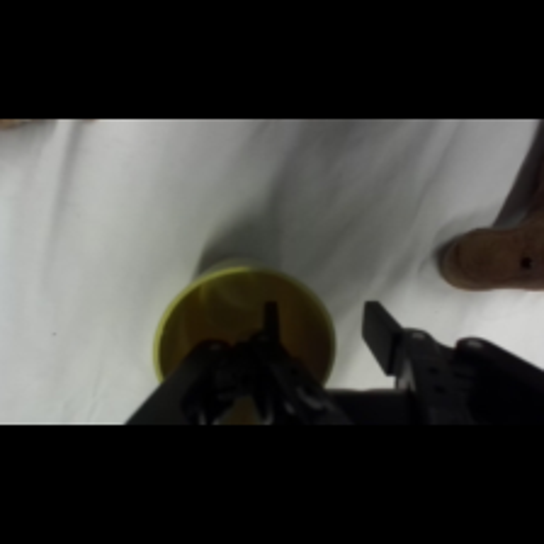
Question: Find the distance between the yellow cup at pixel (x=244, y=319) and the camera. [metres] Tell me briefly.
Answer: Roughly 0.194 m.

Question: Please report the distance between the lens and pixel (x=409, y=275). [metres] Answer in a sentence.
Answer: It's about 0.214 m away.

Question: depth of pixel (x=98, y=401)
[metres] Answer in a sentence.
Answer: Pixel (x=98, y=401) sits about 0.211 m away.

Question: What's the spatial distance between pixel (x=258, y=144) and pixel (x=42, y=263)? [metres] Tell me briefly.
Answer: Straight line: 0.155 m.

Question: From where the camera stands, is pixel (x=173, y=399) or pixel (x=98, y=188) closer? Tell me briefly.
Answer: pixel (x=173, y=399)

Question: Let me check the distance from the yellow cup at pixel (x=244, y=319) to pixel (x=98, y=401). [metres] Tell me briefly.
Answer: roughly 0.124 m

